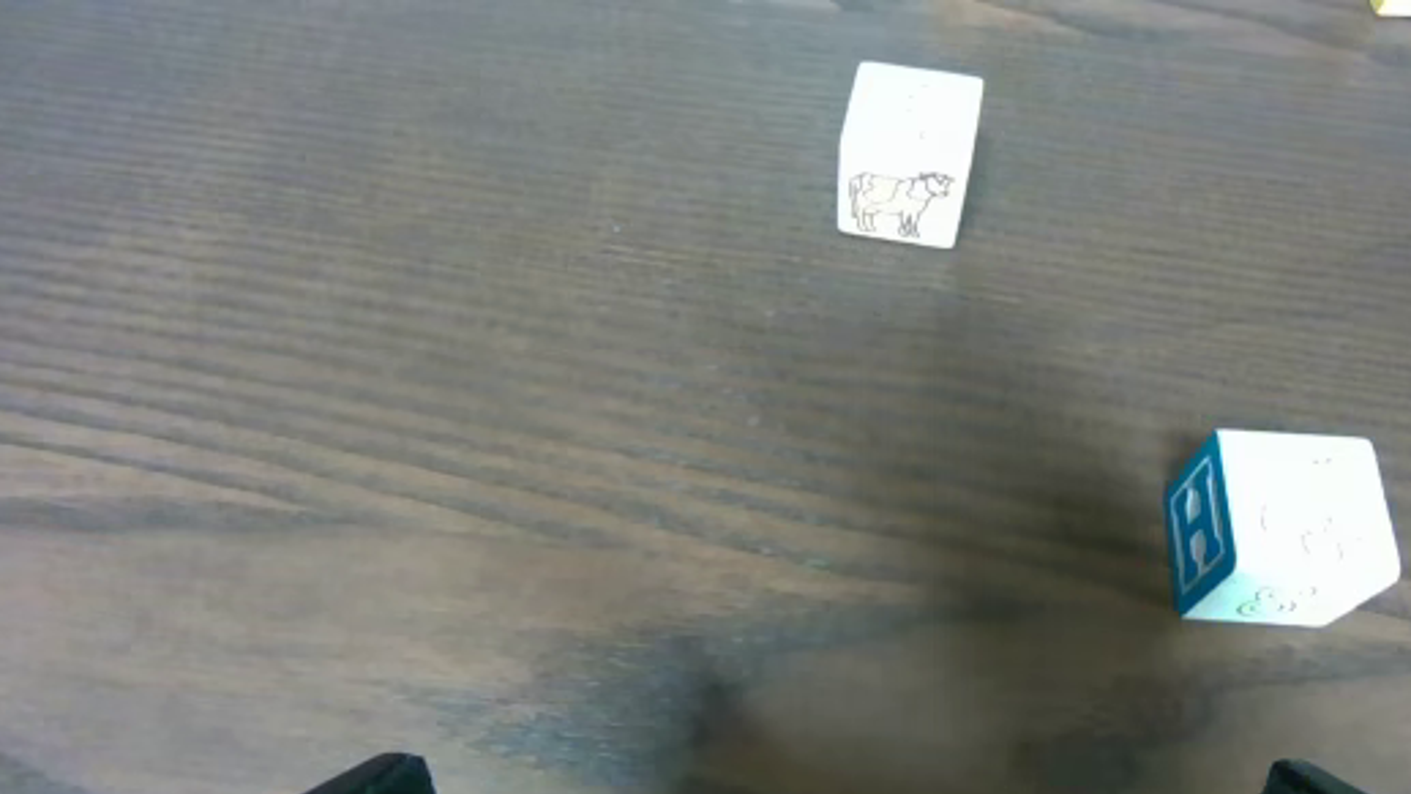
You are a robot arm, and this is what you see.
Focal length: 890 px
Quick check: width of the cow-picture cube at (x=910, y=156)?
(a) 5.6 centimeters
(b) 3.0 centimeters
b
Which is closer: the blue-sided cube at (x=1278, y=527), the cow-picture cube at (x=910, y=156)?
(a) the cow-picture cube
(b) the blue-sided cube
b
